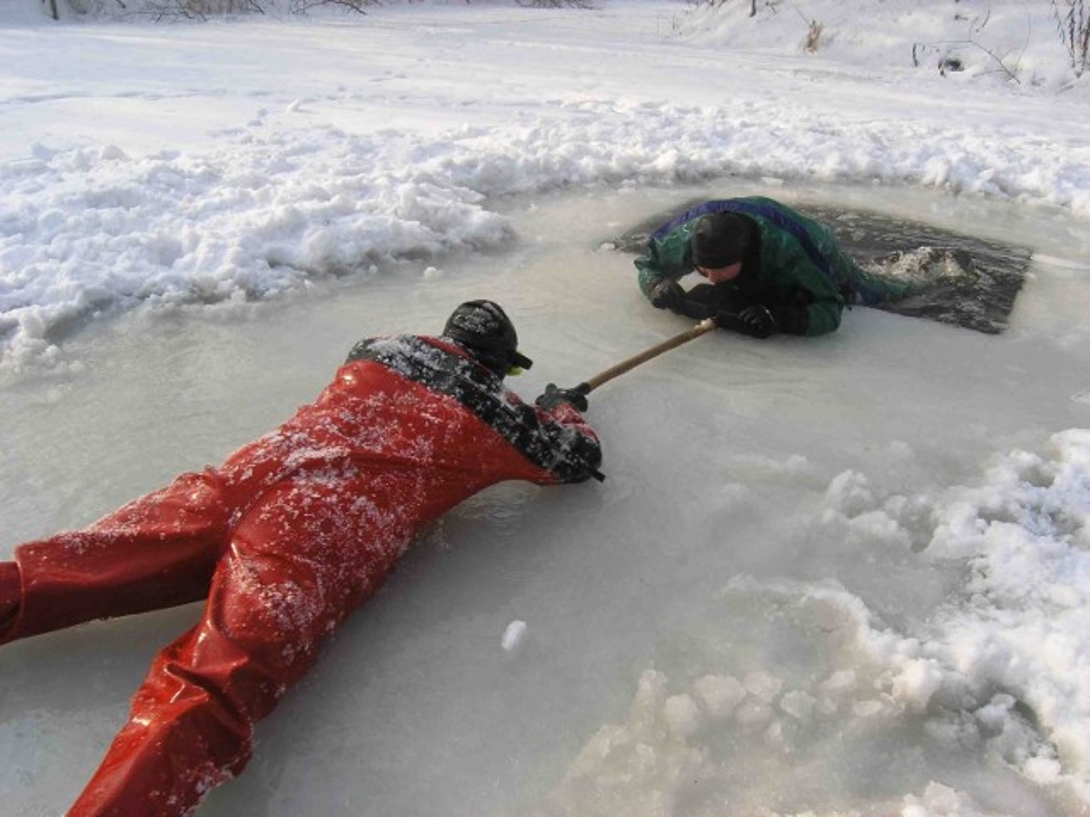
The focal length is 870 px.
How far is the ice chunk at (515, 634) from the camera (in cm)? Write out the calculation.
Edges: (521, 620), (504, 651)
Physical span ≈ 8.3 cm
Span in the image = √((521 − 504)² + (651 − 620)²) = 35 px
Depth = focal length × physical span / span in the image = 870 × 8.3 / 35 = 206.3 cm
